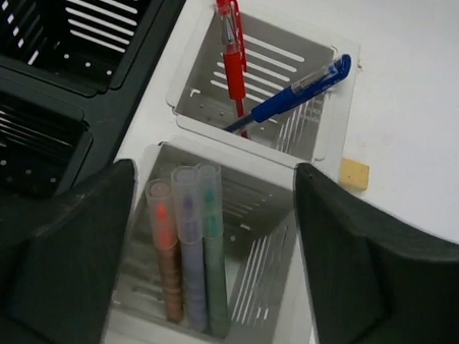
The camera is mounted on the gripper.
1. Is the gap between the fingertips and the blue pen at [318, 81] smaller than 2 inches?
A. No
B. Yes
A.
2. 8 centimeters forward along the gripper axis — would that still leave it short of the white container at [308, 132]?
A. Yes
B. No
B.
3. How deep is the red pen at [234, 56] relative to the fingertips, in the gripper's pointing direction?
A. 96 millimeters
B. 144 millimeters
A.
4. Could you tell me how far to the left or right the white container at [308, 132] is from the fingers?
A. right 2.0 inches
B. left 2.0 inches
A.
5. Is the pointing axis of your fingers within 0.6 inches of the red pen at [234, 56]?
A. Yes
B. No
B.
